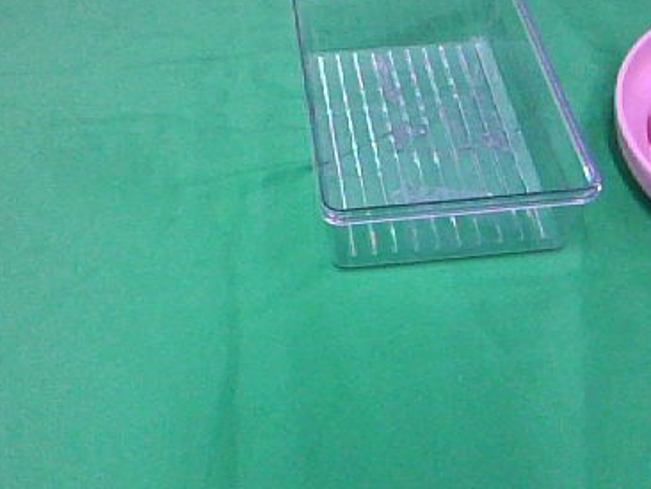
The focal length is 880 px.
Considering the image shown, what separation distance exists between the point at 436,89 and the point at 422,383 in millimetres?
202

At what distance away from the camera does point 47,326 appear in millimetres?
427

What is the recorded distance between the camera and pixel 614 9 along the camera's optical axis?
579mm

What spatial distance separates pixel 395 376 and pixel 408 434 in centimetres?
3.0

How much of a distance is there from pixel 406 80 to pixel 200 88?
0.126 meters

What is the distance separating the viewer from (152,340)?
0.422 metres

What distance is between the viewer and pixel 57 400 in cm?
40.2

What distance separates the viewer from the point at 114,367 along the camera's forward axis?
41.3 centimetres

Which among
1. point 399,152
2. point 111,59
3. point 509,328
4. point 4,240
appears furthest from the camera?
point 111,59

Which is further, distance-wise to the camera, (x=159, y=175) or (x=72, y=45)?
(x=72, y=45)

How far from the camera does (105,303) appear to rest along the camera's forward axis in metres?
0.436

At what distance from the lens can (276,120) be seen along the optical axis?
517 millimetres

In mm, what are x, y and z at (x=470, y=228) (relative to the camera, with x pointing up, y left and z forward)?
(8, -73, 441)

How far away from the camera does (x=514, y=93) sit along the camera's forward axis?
517mm

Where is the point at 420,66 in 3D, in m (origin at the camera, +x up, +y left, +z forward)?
(0.110, -0.059, 0.545)

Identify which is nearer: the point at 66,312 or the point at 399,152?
the point at 66,312

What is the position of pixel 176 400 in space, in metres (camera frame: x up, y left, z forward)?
(-0.072, 0.068, 0.401)

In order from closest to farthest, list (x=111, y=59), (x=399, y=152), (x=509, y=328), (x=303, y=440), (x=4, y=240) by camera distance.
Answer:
(x=303, y=440) → (x=509, y=328) → (x=4, y=240) → (x=399, y=152) → (x=111, y=59)

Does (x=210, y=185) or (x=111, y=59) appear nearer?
(x=210, y=185)

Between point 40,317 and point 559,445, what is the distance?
0.826 ft

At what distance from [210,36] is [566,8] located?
0.234 meters

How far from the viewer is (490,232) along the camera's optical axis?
1.464 feet

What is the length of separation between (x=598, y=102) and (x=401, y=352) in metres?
0.214
